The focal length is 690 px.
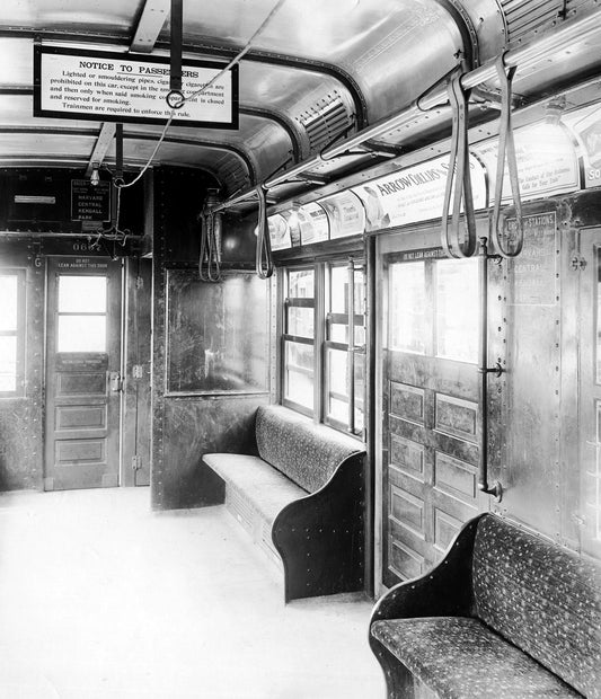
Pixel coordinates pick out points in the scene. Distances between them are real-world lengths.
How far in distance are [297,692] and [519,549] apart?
4.27 ft

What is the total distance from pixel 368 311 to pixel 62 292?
154 inches

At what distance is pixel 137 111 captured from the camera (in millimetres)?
3023

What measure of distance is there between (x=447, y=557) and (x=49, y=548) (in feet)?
11.5

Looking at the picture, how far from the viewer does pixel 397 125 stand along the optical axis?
9.67 ft

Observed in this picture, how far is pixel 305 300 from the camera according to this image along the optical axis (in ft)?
20.0

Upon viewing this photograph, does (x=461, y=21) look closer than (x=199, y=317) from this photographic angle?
Yes

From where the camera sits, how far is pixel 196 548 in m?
5.41

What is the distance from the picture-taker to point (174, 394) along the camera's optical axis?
631cm

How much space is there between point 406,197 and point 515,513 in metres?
1.93

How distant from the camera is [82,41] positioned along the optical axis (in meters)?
3.27

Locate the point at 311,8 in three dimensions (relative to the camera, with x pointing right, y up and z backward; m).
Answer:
(0.05, 1.50, -3.06)

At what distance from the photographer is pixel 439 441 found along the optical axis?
3820 millimetres

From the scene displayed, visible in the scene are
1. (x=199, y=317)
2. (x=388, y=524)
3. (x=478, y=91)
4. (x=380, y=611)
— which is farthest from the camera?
(x=199, y=317)

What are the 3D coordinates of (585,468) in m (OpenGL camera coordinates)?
(1.13, -0.47, -2.75)

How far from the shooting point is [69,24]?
325 cm

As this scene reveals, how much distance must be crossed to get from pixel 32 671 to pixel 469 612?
2207mm

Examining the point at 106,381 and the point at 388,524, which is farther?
the point at 106,381

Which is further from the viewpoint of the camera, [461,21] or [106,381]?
[106,381]

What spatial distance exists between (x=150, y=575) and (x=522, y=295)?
3.26 metres

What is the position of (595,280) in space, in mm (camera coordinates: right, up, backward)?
(1140, 268, -2680)

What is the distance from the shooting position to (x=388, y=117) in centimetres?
295

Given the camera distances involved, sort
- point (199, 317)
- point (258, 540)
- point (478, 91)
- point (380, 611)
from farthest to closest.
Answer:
1. point (199, 317)
2. point (258, 540)
3. point (380, 611)
4. point (478, 91)
